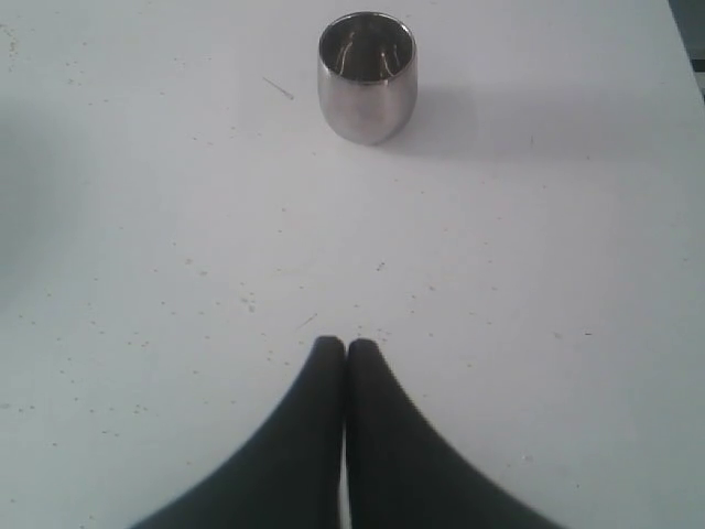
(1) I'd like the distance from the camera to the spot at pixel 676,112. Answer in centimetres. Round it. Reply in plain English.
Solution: Approximately 42cm.
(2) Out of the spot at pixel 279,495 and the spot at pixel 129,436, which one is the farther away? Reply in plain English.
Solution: The spot at pixel 129,436 is further away.
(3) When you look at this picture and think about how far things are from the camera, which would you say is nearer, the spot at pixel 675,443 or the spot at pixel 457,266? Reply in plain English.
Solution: I'd say the spot at pixel 675,443.
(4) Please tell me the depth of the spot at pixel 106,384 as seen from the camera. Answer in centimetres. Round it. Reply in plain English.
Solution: Depth: 36cm.
